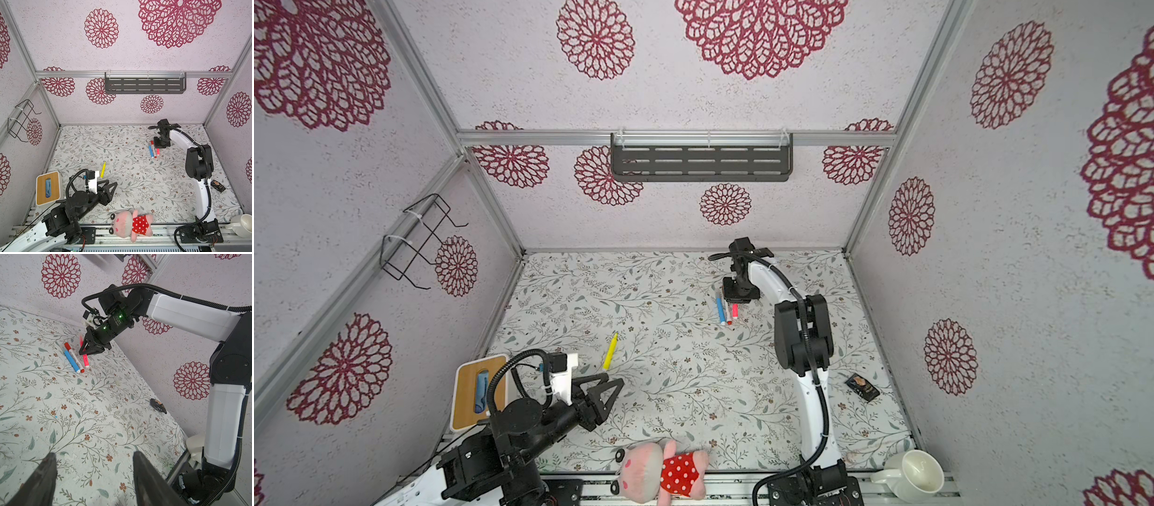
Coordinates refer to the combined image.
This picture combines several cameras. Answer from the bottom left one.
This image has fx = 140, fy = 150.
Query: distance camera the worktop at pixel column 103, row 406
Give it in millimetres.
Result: Approximately 459 mm.
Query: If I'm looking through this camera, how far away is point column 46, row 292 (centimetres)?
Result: It's 54.6 cm away.
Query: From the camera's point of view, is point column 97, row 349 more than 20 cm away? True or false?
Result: True.
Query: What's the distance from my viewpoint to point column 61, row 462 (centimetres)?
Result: The depth is 27.1 cm.
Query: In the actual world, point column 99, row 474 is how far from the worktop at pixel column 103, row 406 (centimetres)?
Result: Approximately 18.5 cm.
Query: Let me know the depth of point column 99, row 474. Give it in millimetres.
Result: About 315 mm.
